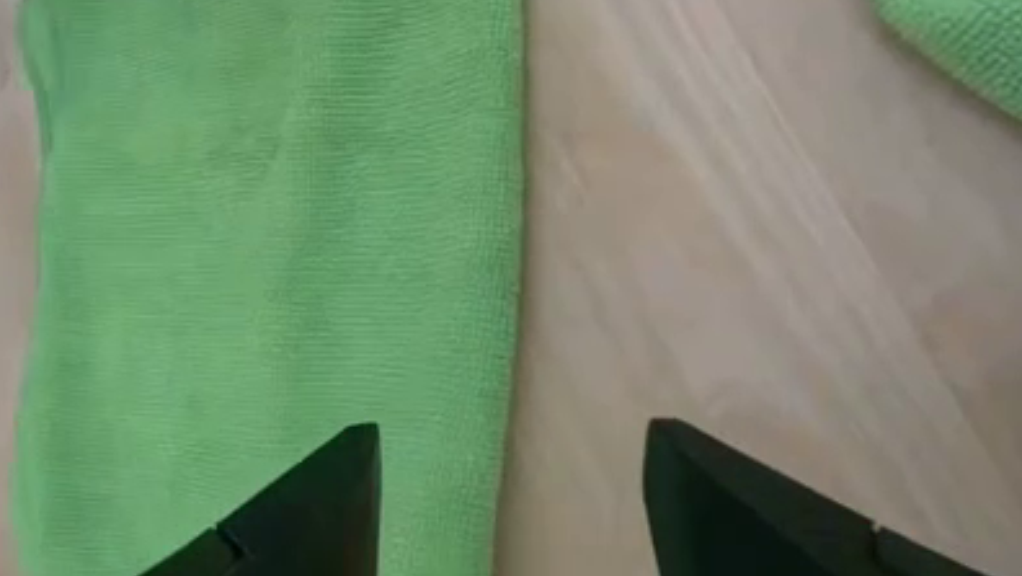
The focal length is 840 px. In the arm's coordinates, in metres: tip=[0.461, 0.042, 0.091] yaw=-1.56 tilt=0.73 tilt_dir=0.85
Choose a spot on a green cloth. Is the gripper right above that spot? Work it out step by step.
Green cloth: pixel (274, 24)
Where the gripper would land: (708, 431)
Offset right in the image ≈ -0.128 m
Offset up in the image ≈ 0.124 m
Image right, in the arm's axes = (cos(yaw), sin(yaw)) = (cos(-1.56), sin(-1.56)) = (0.011, -1.000)
Image up, in the arm's axes = (-sin(yaw), cos(yaw)) = (1.000, 0.011)
Move = offset right × image right + offset up × image up = -0.128 × (0.011, -1.000) + 0.124 × (1.000, 0.011) = (0.123, 0.129) m
Goal = tip + move = (0.461, 0.042) + (0.123, 0.129) = (0.584, 0.171) m
Length of the move = √(0.123² + 0.129²) = 0.178 m
Lined up (within 0.02 m)? 0.178 ≥ 0.02, so no
